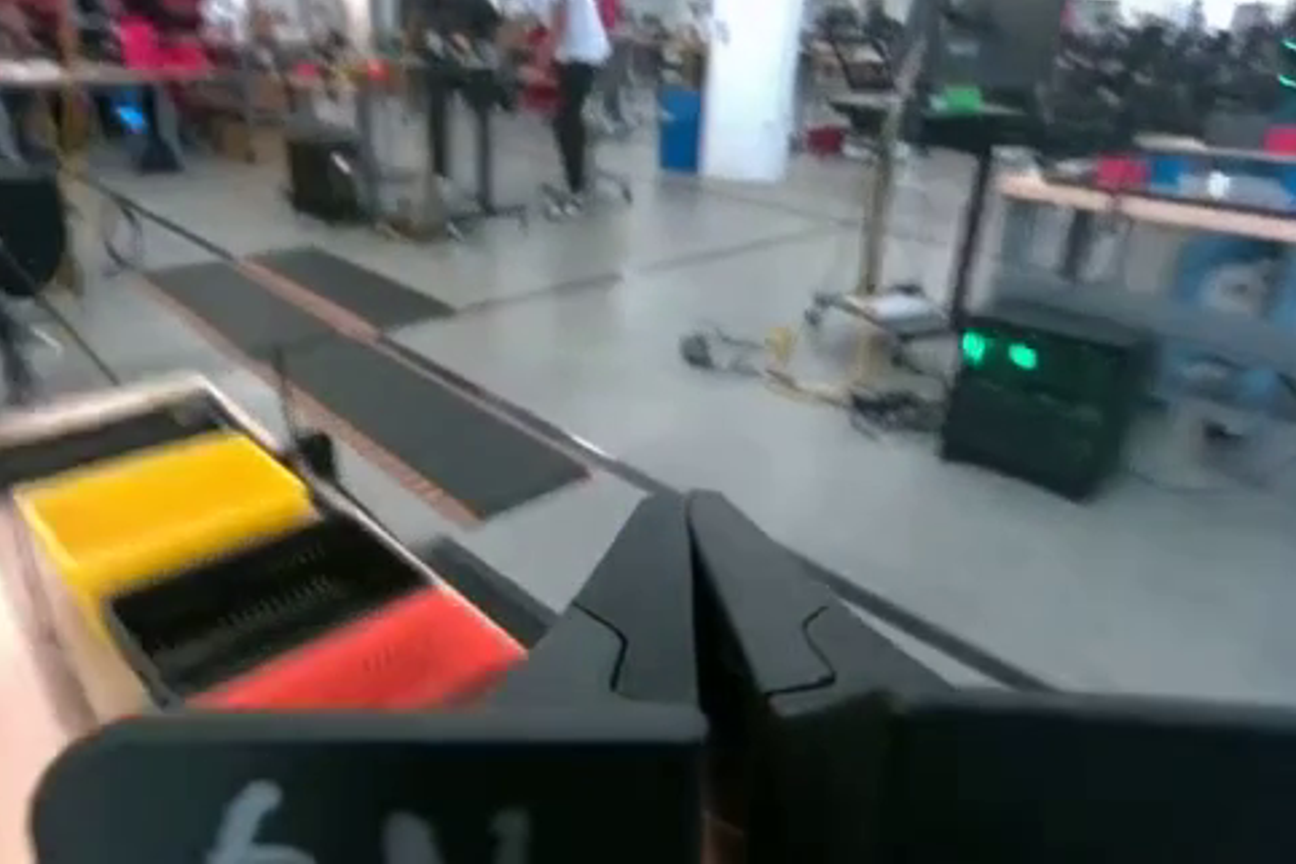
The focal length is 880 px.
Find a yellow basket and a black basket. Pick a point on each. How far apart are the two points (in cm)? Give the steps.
Yellow basket: at (191, 492), depth ≈ 64.9 cm
Black basket: at (210, 621), depth ≈ 55.2 cm
Difference in the image plane ≈ 9.0 cm
Depth difference = 64.9 - 55.2 = 9.7 cm
Total distance = sqrt(difference in the image plane^2 + depth difference^2) = sqrt(9.0^2 + 9.7^2) = 13.2 cm
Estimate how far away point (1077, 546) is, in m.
2.275
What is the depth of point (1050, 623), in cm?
197.2
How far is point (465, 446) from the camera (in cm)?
266.4
